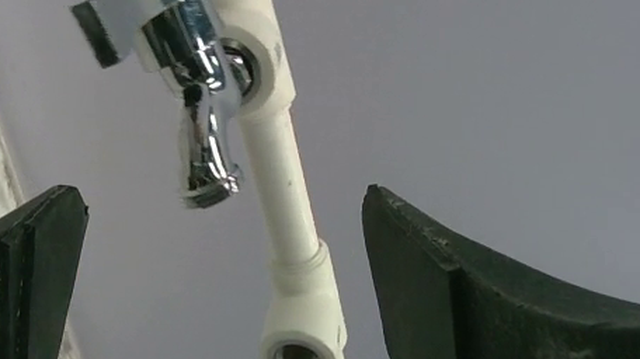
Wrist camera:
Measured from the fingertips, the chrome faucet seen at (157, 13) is 5.1 centimetres away.
